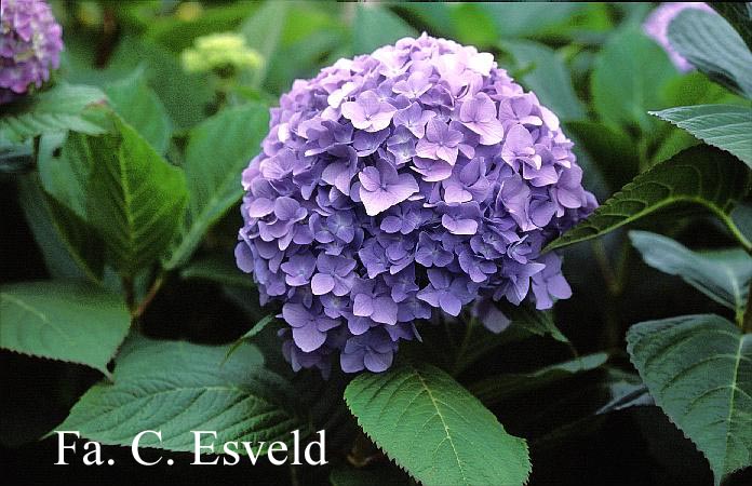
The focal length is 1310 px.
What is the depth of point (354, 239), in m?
0.670
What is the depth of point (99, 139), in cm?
76.9
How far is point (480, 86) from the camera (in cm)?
69.7
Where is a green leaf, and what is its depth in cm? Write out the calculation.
Location: (187, 399)
Opposite edges: (75, 405), (293, 396)
Size in pixels = sqrt((293 - 75)**2 + (405 - 396)**2) = 218 px
Real size ~ 12.0 cm
Depth = focal length * real size / size in pixels = 1310 * 12.0 / 218 = 72.1 cm
